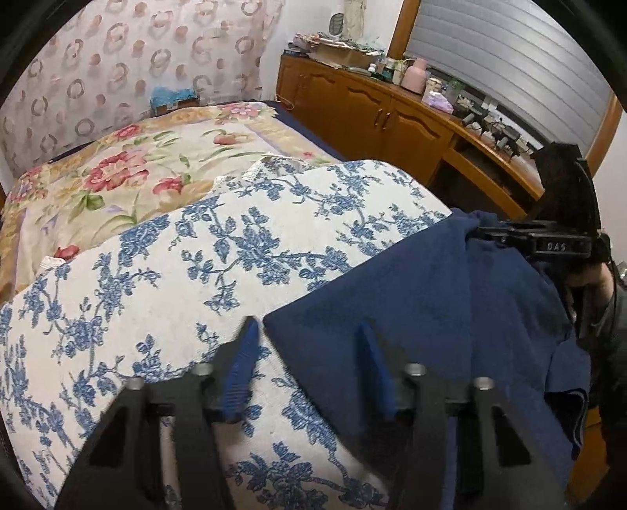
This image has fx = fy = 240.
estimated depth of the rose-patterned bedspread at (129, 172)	0.59 m
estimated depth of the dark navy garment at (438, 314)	0.13 m
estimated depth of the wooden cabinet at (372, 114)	1.13 m
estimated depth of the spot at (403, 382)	0.07 m
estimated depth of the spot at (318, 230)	0.18 m
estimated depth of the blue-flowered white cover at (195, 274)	0.14 m
